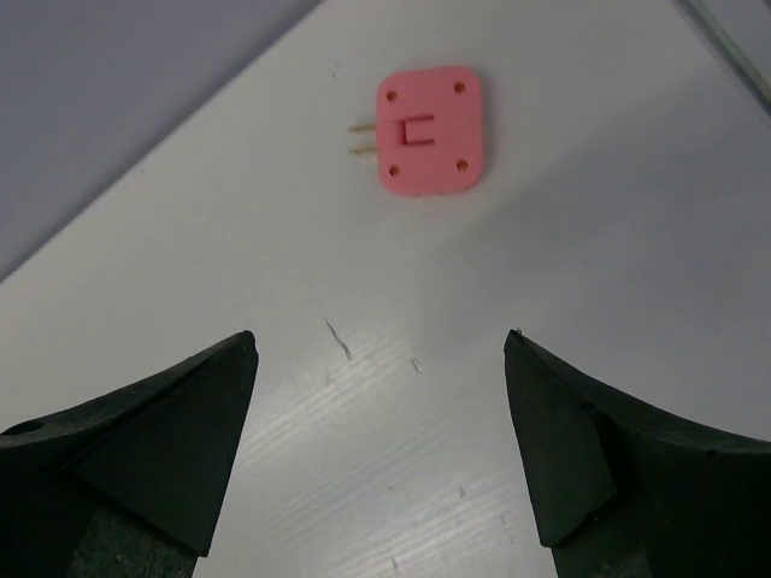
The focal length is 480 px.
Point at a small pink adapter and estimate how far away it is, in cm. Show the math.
Location: (429, 149)
Endpoints: (413, 72), (420, 195)
Span in the image = √((420 − 413)² + (195 − 72)²) = 123 px
Actual span ≈ 6.5 cm
Depth = focal length × actual span ÷ span in the image = 480 × 6.5 ÷ 123 = 25.4 cm
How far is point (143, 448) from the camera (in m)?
0.09
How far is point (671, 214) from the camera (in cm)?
23.8
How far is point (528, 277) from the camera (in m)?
0.25
